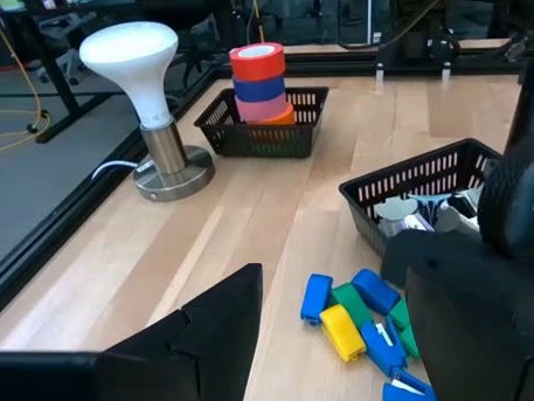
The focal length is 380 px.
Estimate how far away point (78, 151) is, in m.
2.44
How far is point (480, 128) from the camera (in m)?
0.50
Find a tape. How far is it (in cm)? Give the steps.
Position in the image: (256, 59)
Edge pixels: (232, 66), (284, 58)
Size in the image = √((284 - 232)² + (66 - 58)²) = 53 px
Real size ≈ 6.0 cm
Distance = focal length × real size / size in the image = 380 × 6.0 / 53 = 43.0 cm
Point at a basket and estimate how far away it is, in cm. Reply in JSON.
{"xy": [238, 139], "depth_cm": 47.7}
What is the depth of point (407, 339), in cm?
27.1
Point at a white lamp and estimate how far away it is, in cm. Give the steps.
Position in the image: (126, 52)
Edge pixels: (118, 24), (192, 192)
Size in the image = √((192 - 118)² + (192 - 24)²) = 184 px
Real size ≈ 18.6 cm
Distance = focal length × real size / size in the image = 380 × 18.6 / 184 = 38.4 cm
